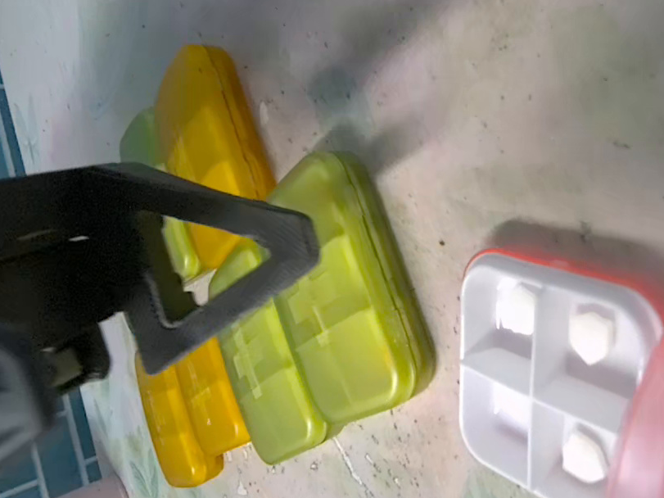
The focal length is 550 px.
the point at (283, 121) camera range	27.0 centimetres
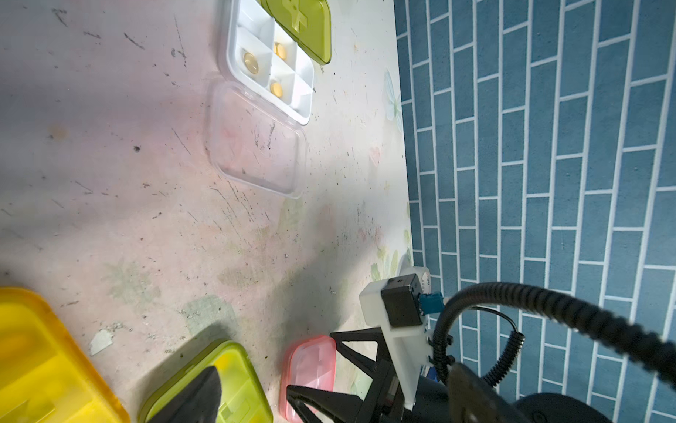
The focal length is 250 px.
the point at (47, 228) camera range	11.9 centimetres
